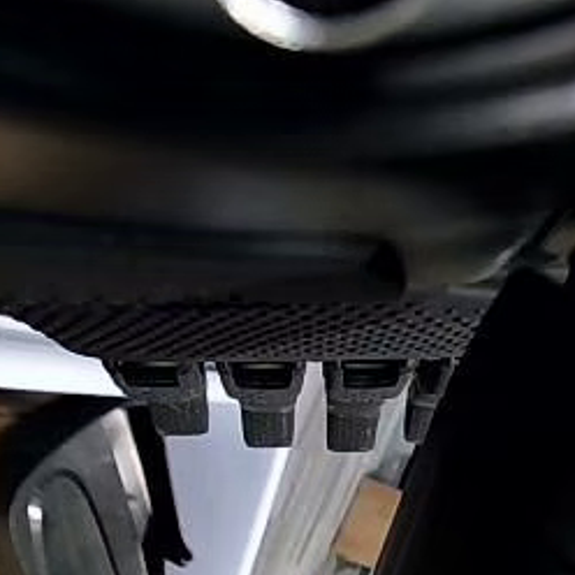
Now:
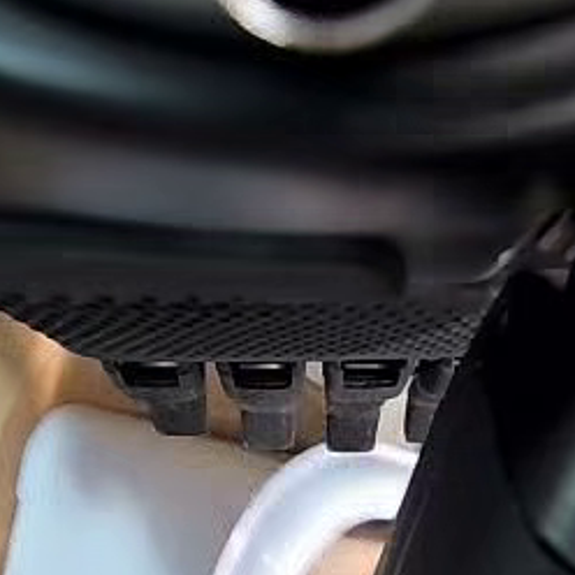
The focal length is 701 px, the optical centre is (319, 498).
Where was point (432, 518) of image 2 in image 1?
on the gripper
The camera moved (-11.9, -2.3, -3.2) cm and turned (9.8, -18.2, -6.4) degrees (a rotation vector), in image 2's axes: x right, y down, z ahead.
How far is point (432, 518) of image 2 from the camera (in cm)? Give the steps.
Match in image 1: it moves with the camera, so can't triangulate
Depth by eye ≈ 6.5 cm
